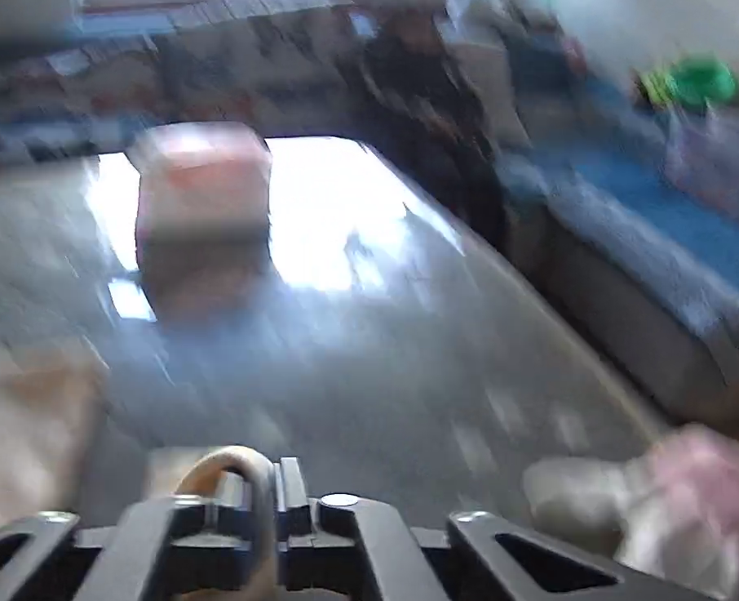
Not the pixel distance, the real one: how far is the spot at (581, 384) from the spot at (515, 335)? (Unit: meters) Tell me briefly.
Roughly 0.06 m in a straight line.
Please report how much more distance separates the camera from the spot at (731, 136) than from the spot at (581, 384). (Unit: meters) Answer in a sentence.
The spot at (731, 136) is farther by 1.23 m.
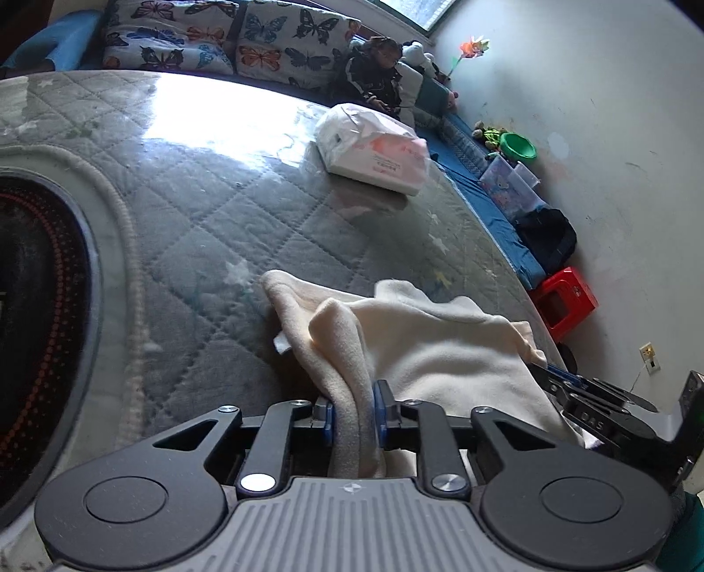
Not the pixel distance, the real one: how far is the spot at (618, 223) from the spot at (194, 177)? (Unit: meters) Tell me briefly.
Roughly 2.07 m in a straight line.
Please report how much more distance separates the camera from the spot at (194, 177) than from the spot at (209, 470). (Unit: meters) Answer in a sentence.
The spot at (194, 177) is farther by 0.15 m.
